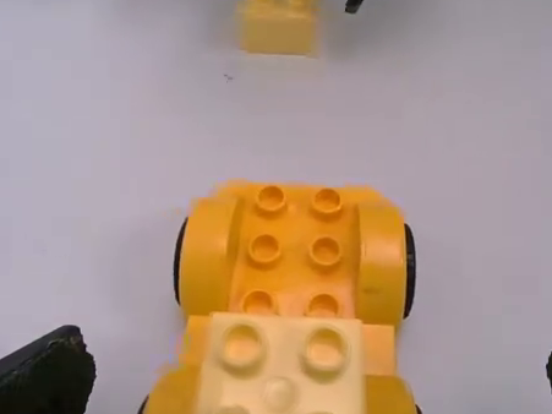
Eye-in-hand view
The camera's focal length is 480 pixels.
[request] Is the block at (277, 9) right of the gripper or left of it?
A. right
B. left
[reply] B.
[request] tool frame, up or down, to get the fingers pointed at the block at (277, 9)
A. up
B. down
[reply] A.
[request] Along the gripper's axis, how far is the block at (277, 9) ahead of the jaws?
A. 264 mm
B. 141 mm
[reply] B.
